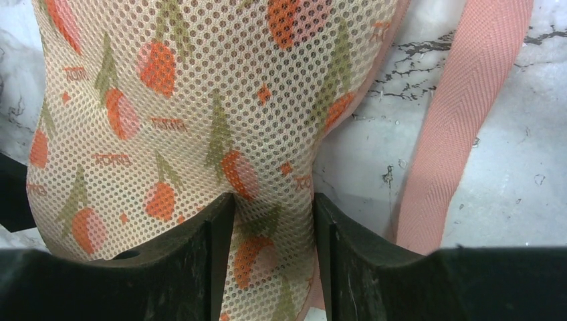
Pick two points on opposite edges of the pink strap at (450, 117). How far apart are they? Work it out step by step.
Physical span ~ 2.0 cm
Edges: (429, 110), (479, 128)
Apparent span = sqrt((479 - 429)**2 + (128 - 110)**2) = 53 px
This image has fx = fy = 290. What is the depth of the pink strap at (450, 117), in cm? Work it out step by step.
Distance = focal length * physical span / apparent span = 290 * 2.0 / 53 = 10.9 cm
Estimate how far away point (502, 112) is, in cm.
11.0
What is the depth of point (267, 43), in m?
0.106
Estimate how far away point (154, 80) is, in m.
0.120
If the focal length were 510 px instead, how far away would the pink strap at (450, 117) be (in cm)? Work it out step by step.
Distance = focal length * physical span / apparent span = 510 * 2.0 / 53 = 19.2 cm
